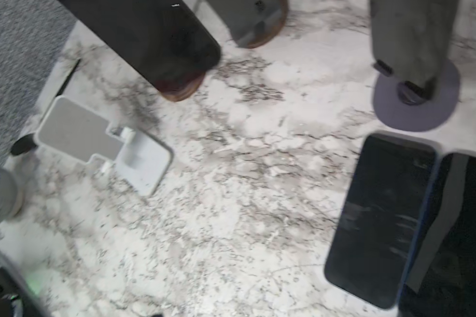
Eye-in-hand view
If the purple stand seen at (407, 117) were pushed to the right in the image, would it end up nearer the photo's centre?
no

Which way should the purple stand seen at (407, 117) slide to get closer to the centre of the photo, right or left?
left

